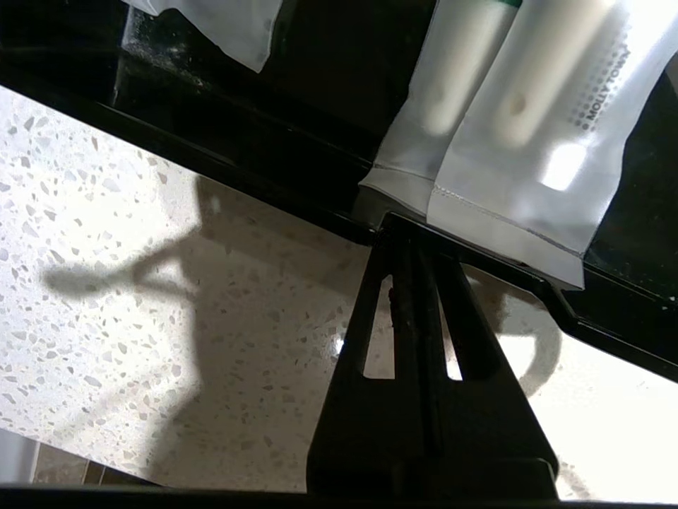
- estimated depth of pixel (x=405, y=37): 5 inches.
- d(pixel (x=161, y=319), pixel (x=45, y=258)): 2 inches.
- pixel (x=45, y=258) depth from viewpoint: 7 inches.
